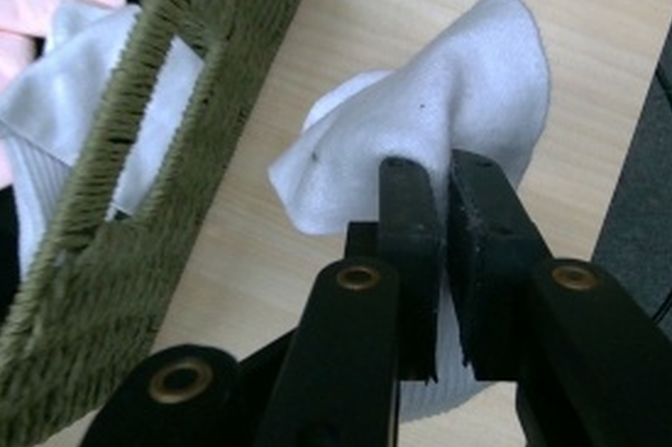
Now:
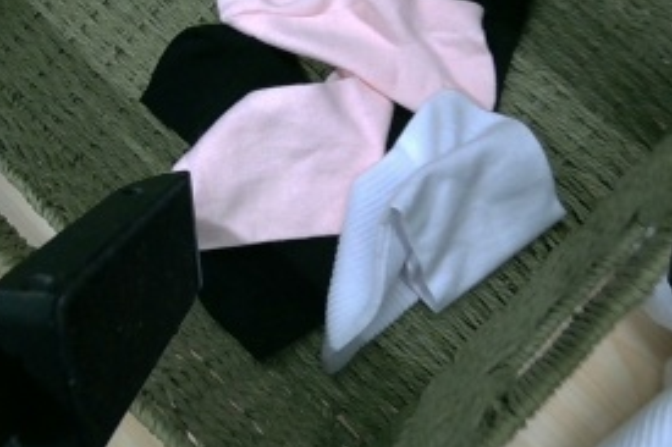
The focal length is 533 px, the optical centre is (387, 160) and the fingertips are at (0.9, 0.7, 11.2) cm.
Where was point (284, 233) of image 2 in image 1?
out of view
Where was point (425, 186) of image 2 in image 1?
[29, 88]
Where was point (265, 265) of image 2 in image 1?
out of view
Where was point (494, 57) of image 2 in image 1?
out of view
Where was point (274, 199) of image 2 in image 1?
out of view
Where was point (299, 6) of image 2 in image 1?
out of view
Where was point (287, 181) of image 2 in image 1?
out of view
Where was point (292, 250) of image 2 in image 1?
out of view
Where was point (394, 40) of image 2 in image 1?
out of view
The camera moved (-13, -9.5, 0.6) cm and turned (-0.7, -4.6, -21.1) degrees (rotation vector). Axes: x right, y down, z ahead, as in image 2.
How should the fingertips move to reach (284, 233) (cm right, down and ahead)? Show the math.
Same point in image 1: out of view, so can't triangulate
Depth by eye ≈ 27.2 cm
Right of the camera = (x - centre x) × depth / focal length = (284 - 387) × 27.2 / 533 = -5.3 cm
Down from the camera = (y - centre y) × depth / focal length = (233 - 160) × 27.2 / 533 = 3.7 cm
Offset = (right, down, depth) - fingertips = (-5.3, 3.7, 27.2) - (0.9, 0.7, 11.2) = (-6.2, 3.0, 16.0) cm
Would the fingertips close on that exact spot? no
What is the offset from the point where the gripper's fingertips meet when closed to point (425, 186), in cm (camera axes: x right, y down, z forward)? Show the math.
Same point in image 1: (29, 88)
Lens distortion: small
Corrected for the turn = (29, 88) rotated by (0.7, 4.6, 21.1) degrees = (134, -26)
Shift in x = 134 - 425 = -291 px
Pixels from centre = 134 - 387 = -253 px
Depth = (focal length × move right - pixels from centre × move ahead) / shift = (533 × (-13) - (-253) × 0.6) / (-291) = (-6929 - (-151.8)) / (-291) = -6777.2 / (-291) = 23.3 cm
Right of the camera = (x - centre x) × depth / focal length = (425 - 387) × 23.3 / 533 = 1.7 cm
Down from the camera = (y - centre y) × depth / focal length = (186 - 160) × 23.3 / 533 = 1.1 cm
Offset = (right, down, depth) - fingertips = (1.7, 1.1, 23.3) - (0.9, 0.7, 11.2) = (0.8, 0.4, 12.1) cm
Would the fingertips close on that exact spot? no
